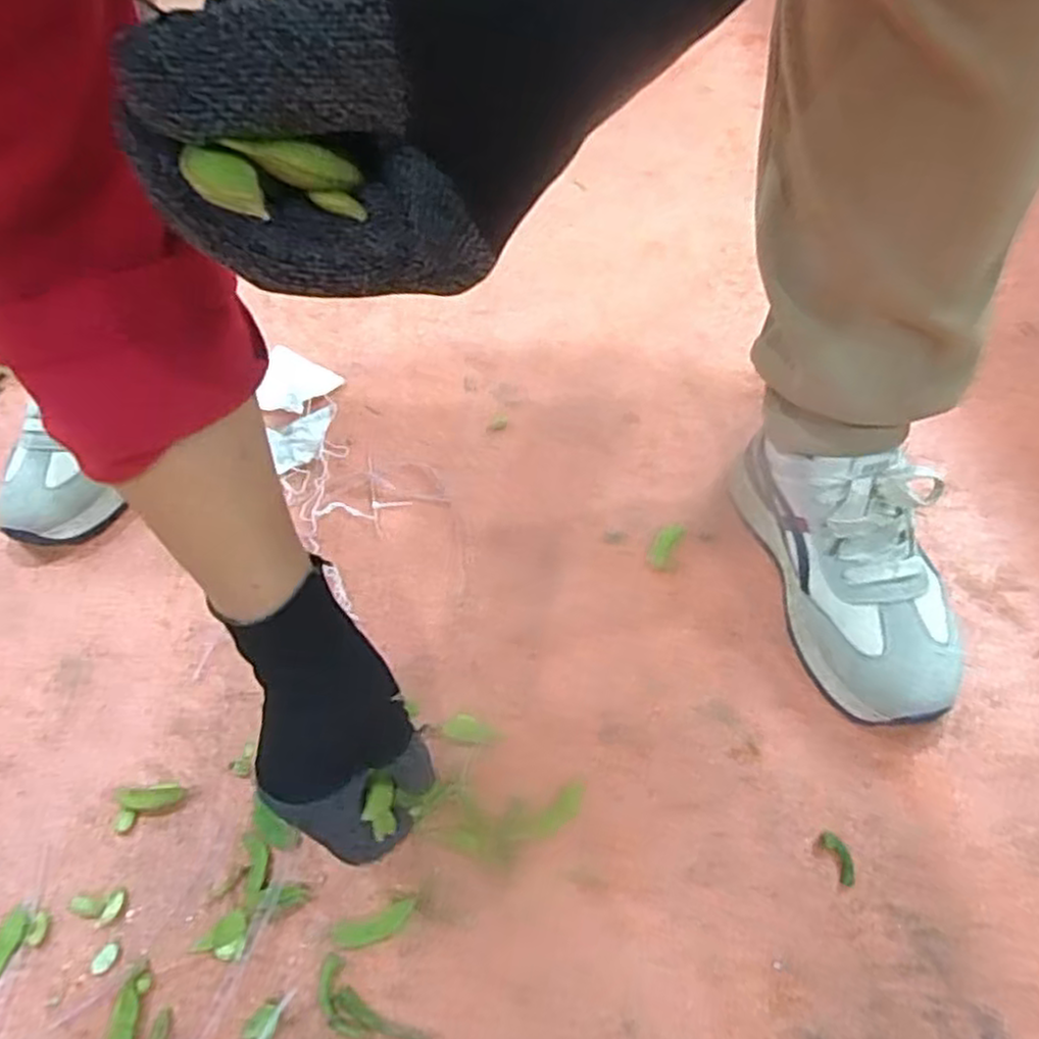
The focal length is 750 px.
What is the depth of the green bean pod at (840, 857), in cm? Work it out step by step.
Edge pixels: (823, 831), (853, 885)
Actual size ~ 3.4 cm
Size in the image = sqrt((853 - 823)**2 + (885 - 831)**2) = 62 px
Distance from the camera = focal length * actual size / size in the image = 750 * 3.4 / 62 = 41.1 cm
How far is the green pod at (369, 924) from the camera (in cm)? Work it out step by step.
Edge pixels: (332, 942), (417, 906)
Actual size ~ 5.0 cm
Size in the image = sqrt((417 - 332)**2 + (942 - 906)**2) = 92 px
Distance from the camera = focal length * actual size / size in the image = 750 * 5.0 / 92 = 40.8 cm
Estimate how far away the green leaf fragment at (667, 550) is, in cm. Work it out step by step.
Edge pixels: (677, 524), (655, 569)
Actual size ~ 3.9 cm
Size in the image = sqrt((677 - 655)**2 + (569 - 524)**2) = 50 px
Distance from the camera = focal length * actual size / size in the image = 750 * 3.9 / 50 = 58.5 cm
